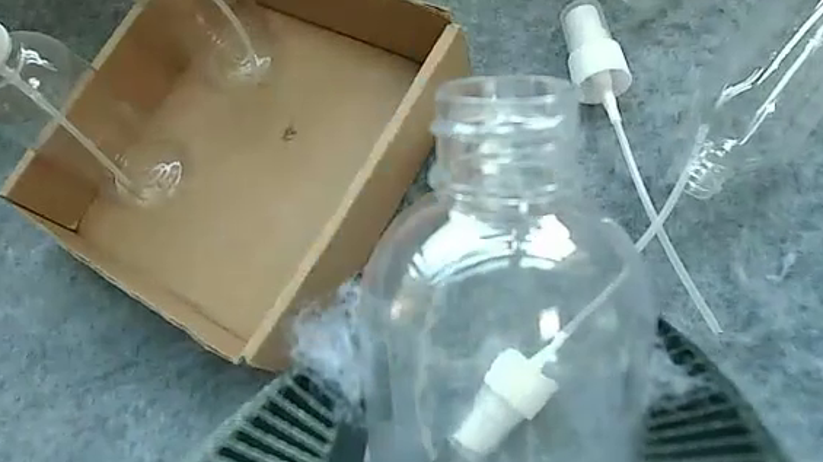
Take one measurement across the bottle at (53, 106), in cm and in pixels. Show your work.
Actual size ≈ 4.0 cm
Edges: (27, 148), (83, 61)
Size in the image = √((83 - 27)² + (148 - 61)²) = 103 px
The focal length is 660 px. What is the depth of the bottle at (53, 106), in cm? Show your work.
Depth = focal length · actual size / size in the image = 660 · 4.0 / 103 = 25.6 cm
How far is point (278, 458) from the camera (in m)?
0.096
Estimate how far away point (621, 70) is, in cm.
25.8
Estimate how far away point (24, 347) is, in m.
0.302
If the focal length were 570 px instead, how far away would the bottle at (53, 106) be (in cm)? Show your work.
Depth = focal length · actual size / size in the image = 570 · 4.0 / 103 = 22.1 cm
